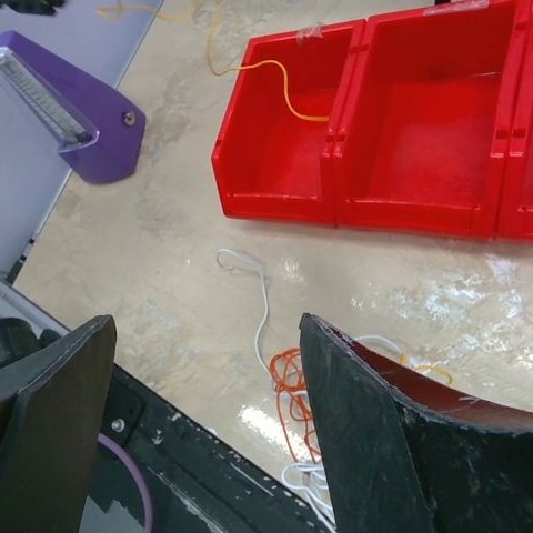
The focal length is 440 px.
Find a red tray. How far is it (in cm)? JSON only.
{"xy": [272, 154], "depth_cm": 48.2}
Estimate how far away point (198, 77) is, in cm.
59.2
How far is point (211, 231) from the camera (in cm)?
49.7
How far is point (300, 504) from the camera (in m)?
0.358
